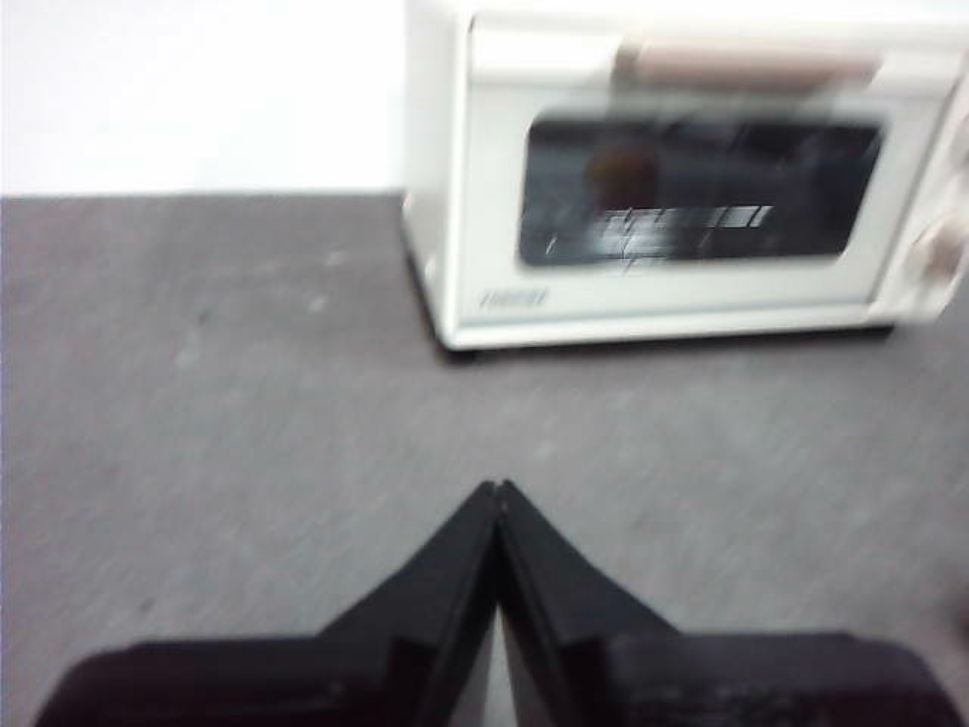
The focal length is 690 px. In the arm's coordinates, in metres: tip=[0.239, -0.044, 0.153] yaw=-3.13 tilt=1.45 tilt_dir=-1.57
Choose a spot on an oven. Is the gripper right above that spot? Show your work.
Oven: pixel (682, 168)
Where the gripper would land: below the picture
Error right in the picture: about 0.103 m
Error up in the picture: about 0.300 m
Picture right, in the arm's axes = (cos(yaw), sin(yaw)) = (cos(-3.13), sin(-3.13)) = (-1.000, -0.012)
Picture up, in the arm's axes = (-sin(yaw), cos(yaw)) = (0.012, -1.000)
Move = error right * picture right + error up * picture up = 0.103 * (-1.000, -0.012) + 0.300 * (0.012, -1.000) = (-0.099, -0.301) m
New position = tip + move = (0.239, -0.044) + (-0.099, -0.301) = (0.140, -0.345) m
Length of the move = sqrt((-0.099)^2 + (-0.301)^2) = 0.317 m
Lined up (within 0.02 m)? 0.317 >= 0.02, so no
